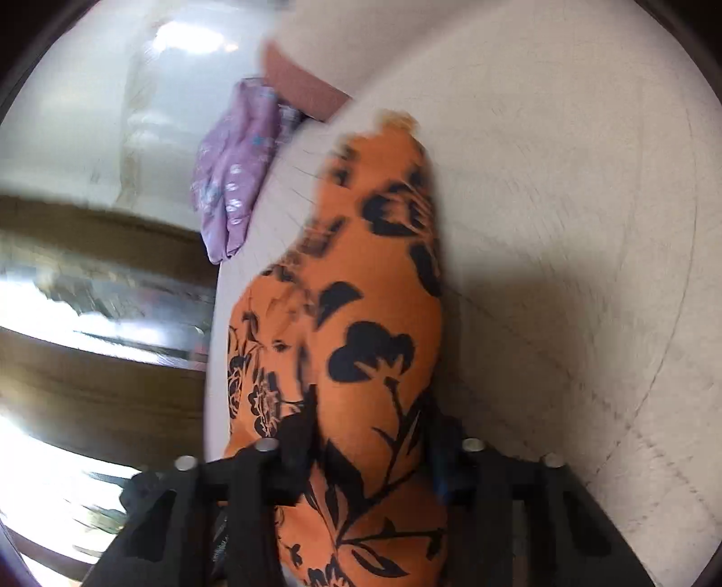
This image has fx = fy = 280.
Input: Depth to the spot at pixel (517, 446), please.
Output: Around 9.8 cm.
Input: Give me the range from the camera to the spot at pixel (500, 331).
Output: Its depth is about 11.9 cm.
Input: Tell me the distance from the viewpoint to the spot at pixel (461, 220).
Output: Estimated at 15.2 cm.
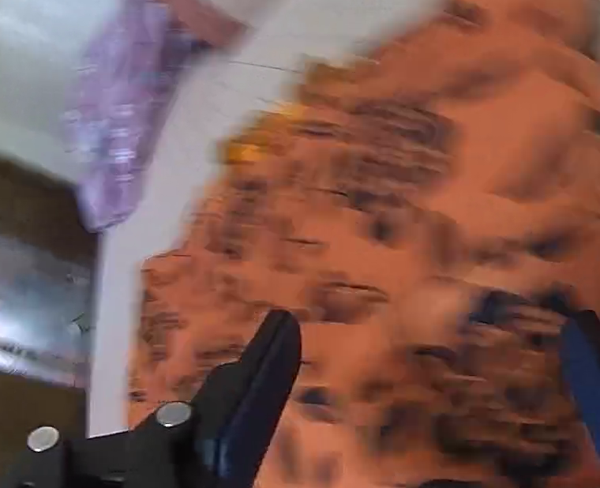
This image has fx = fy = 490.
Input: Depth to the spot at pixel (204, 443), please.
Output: Around 7.6 cm.
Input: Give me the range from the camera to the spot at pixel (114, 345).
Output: Its depth is about 65.7 cm.
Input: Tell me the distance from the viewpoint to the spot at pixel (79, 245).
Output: Estimated at 138.9 cm.
